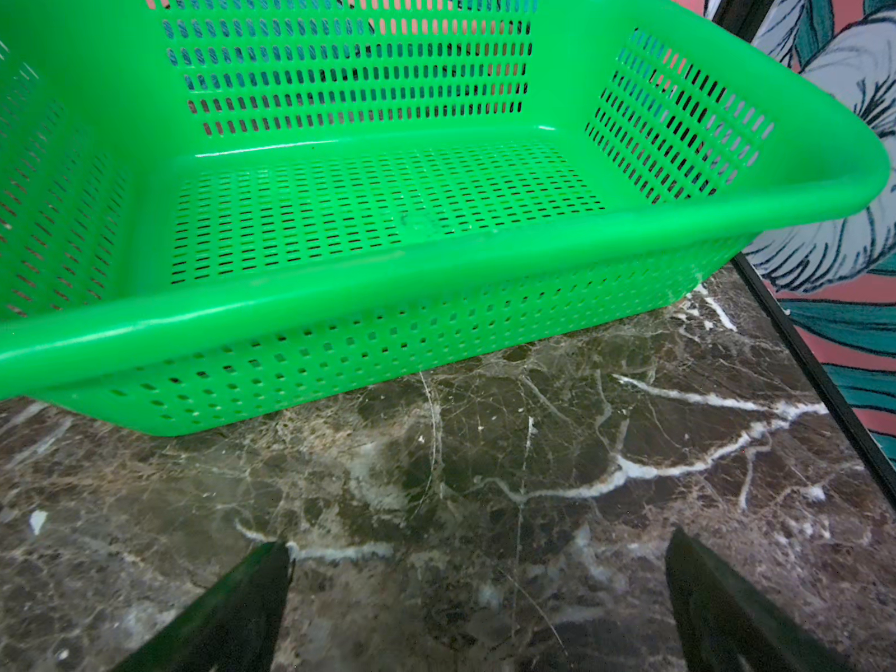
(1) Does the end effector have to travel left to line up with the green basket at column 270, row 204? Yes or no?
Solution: Yes.
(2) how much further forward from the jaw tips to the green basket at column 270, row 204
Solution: 18.6 centimeters.
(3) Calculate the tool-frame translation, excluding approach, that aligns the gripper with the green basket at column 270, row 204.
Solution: Left by 13.0 centimeters, up by 5.6 centimeters.
